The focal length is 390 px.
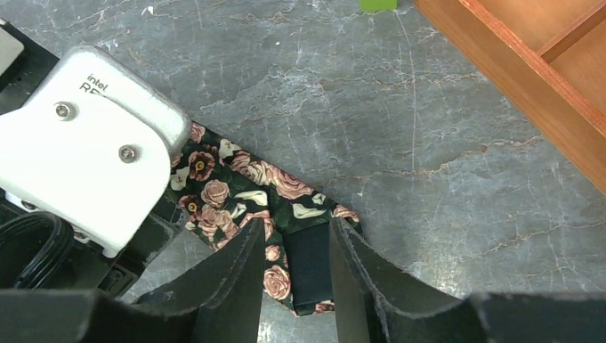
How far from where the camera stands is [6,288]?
0.137 meters

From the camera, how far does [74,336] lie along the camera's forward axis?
0.031m

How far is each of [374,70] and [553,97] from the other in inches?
4.32

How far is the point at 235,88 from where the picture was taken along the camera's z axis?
0.961 feet

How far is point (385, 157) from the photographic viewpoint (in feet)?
0.841

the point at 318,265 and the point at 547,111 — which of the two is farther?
the point at 318,265

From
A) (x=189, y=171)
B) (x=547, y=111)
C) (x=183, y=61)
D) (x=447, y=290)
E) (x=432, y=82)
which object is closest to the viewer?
(x=547, y=111)

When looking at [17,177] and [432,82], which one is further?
[432,82]

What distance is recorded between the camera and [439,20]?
0.249m

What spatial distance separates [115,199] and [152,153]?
0.017 metres

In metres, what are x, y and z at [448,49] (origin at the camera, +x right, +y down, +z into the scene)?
(0.097, -0.081, 0.256)

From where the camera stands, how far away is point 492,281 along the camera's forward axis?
0.229m

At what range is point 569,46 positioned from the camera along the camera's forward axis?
0.233 meters

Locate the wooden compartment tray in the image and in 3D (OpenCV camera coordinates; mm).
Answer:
(548, 113), at (135, -32, 212)

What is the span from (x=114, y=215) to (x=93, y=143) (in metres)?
0.021

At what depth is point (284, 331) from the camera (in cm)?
25.6

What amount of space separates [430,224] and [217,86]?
0.185m

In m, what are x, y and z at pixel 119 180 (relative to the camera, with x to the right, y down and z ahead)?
(-0.053, 0.003, 0.111)
